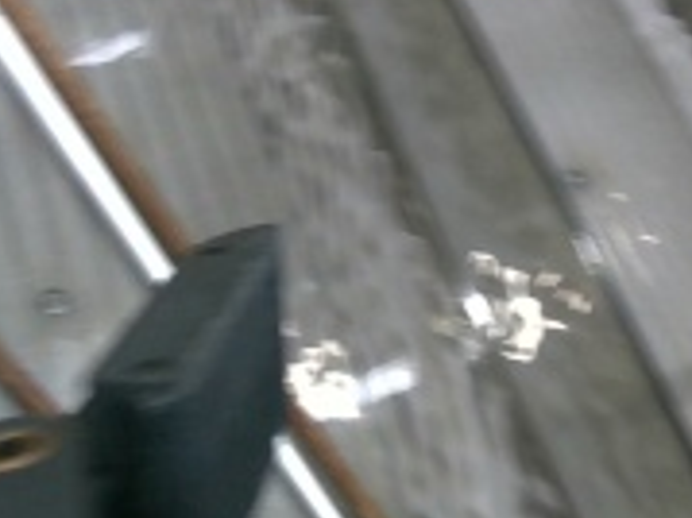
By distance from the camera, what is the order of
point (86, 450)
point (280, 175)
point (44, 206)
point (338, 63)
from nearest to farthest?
point (86, 450) → point (338, 63) → point (44, 206) → point (280, 175)

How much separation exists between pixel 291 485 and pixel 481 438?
0.061 meters

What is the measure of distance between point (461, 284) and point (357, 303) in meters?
0.053

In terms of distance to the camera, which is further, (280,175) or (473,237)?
(280,175)

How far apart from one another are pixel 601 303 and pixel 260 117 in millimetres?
129

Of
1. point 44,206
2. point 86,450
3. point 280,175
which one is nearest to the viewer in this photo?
point 86,450

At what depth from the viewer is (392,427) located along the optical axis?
235mm

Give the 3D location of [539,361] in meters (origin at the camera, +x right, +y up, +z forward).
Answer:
(0.055, -0.029, 0.232)

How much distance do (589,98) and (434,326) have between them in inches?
6.78

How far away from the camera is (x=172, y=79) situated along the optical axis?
0.277 metres

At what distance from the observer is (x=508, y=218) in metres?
0.230

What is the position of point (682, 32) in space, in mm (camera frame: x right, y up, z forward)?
(145, 97, 342)

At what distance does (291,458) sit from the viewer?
235 millimetres

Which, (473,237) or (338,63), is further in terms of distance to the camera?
(473,237)

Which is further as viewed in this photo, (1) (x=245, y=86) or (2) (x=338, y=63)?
(1) (x=245, y=86)

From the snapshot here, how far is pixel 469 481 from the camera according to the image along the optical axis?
8.04 inches

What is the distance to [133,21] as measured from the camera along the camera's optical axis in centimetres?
28.2

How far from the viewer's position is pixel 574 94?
0.332m

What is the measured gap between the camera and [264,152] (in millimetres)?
274

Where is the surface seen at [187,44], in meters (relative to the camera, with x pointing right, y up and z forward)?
(-0.051, 0.071, 0.284)

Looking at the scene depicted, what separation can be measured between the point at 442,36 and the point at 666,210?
13.7 centimetres

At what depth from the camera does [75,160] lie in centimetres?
25.4

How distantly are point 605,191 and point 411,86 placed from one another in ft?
0.330
